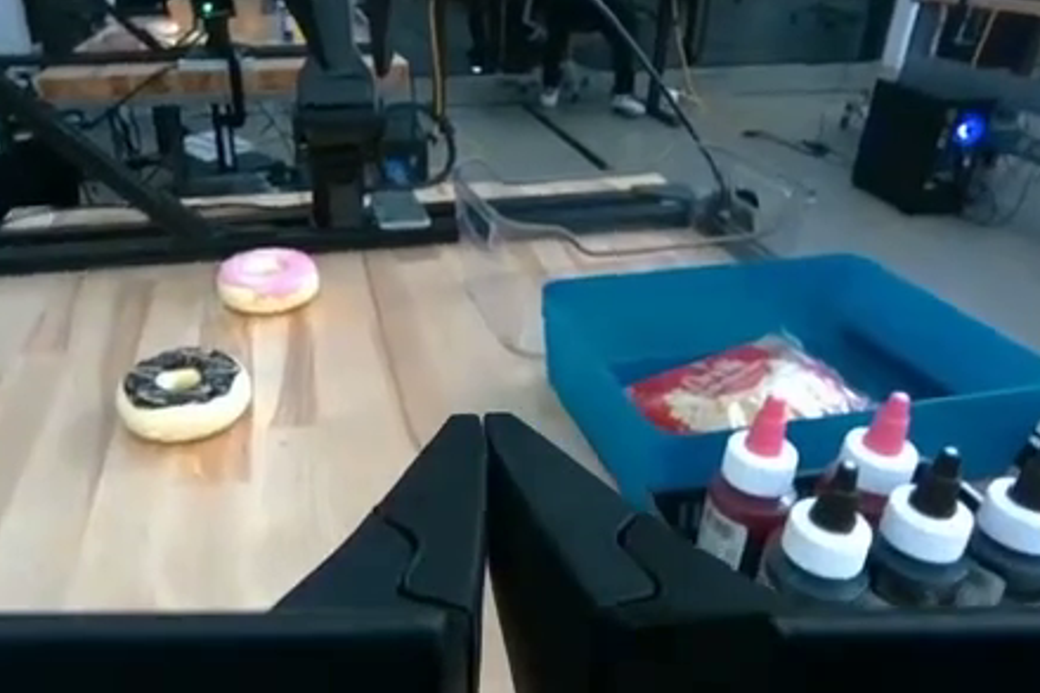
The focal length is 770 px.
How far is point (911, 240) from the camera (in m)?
2.919
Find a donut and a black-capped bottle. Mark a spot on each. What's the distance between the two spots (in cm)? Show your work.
Donut: pixel (183, 391), depth: about 48.0 cm
Black-capped bottle: pixel (918, 557), depth: about 27.8 cm
Gap in the image plane: about 33.4 cm
Depth gap = 48.0 - 27.8 = 20.2 cm
Total distance = sqrt(gap in the image plane^2 + depth gap^2) = sqrt(33.4^2 + 20.2^2) = 39.0 cm
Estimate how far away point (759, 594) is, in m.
0.061
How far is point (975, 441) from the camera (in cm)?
41.9
